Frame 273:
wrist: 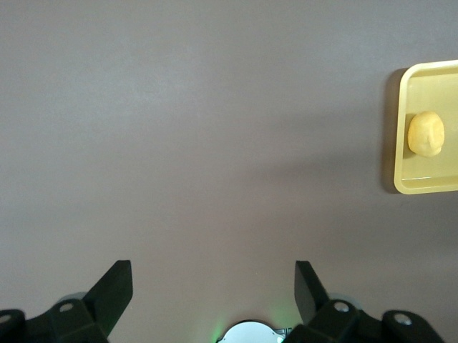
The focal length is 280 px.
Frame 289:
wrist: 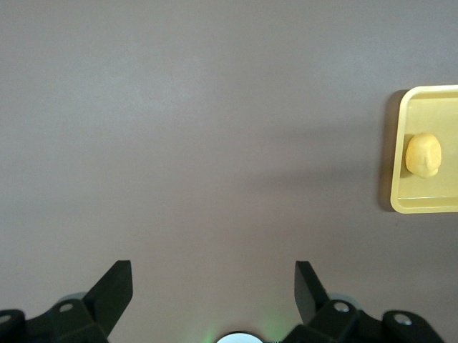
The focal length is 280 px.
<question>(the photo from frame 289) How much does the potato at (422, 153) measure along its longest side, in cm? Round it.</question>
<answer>~9 cm</answer>
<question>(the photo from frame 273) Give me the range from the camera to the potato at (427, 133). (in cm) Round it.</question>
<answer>~53 cm</answer>
